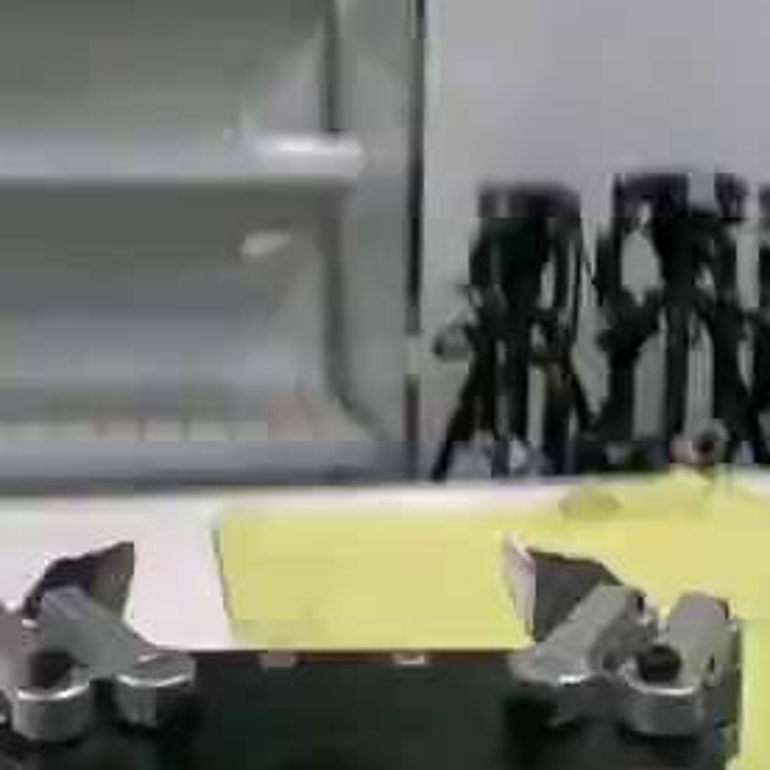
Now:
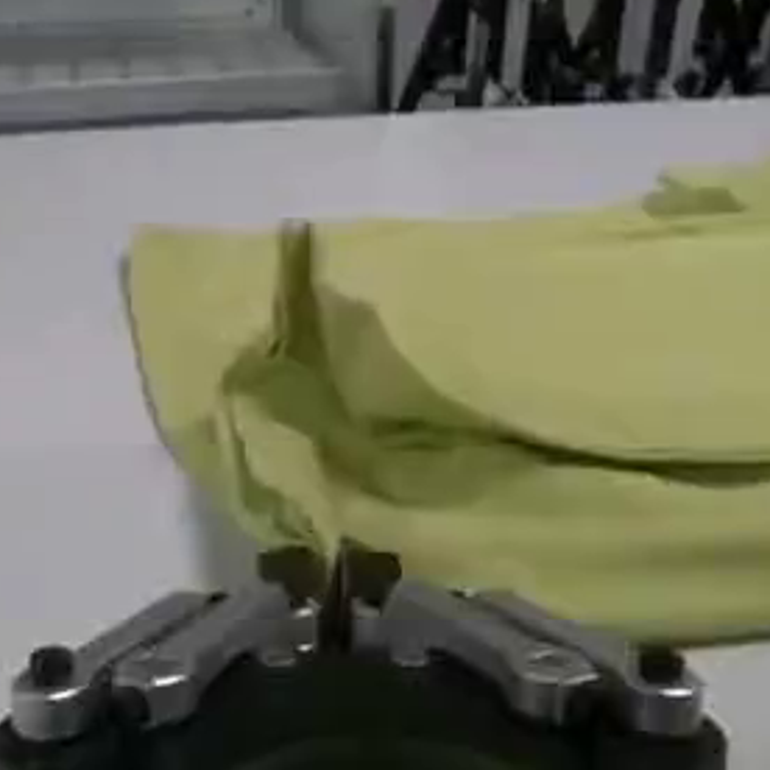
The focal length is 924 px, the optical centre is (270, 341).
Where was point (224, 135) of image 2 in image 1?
[261, 501]
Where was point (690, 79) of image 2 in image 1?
[708, 439]
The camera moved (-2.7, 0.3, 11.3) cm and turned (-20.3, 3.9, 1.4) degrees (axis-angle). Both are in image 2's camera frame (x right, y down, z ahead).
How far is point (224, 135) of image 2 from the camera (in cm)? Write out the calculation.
Match in image 1: (261, 501)
Lens distortion: small
Corrected for the turn = (261, 501) rotated by (20.3, -3.9, -1.4) degrees = (197, 171)
Shift in y = 171 - 135 = 36 px
Pixels from centre = 171 - 341 = -170 px
Depth = (focal length * move down - pixels from centre * move ahead) / shift = (924 * 0.3 - (-170) * 11.3) / 36 = (277.2 - (-1921)) / 36 = 2198.2 / 36 = 61.1 cm
